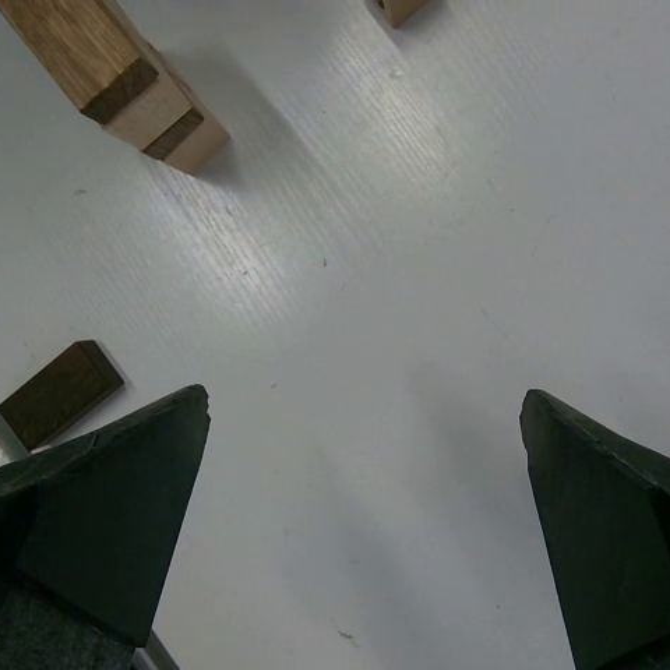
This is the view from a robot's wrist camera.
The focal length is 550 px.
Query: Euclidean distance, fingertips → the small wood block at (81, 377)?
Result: 19.8 centimetres in a straight line.
